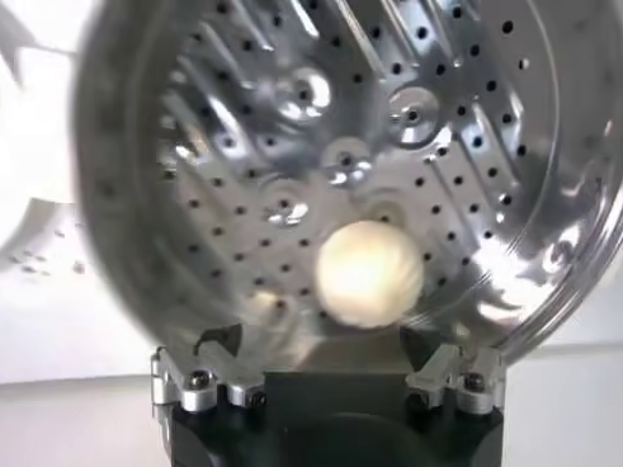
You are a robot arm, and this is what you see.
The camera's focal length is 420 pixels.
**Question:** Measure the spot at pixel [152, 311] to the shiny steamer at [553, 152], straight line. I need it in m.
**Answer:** 0.274 m

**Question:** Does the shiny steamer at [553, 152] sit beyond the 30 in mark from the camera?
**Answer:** no

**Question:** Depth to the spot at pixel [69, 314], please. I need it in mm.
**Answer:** 475 mm

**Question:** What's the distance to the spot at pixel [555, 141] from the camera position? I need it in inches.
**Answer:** 11.0 in

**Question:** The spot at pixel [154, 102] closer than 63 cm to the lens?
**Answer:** yes

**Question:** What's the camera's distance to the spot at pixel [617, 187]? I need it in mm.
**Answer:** 234 mm

